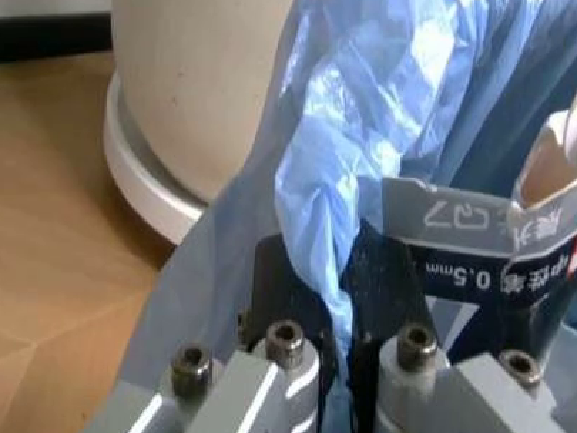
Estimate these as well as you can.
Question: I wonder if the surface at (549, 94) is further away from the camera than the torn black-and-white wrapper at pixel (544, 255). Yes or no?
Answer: yes

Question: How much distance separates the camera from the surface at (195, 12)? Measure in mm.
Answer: around 458 mm

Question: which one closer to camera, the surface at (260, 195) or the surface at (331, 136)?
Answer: the surface at (331, 136)

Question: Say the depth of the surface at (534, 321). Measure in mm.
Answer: around 115 mm

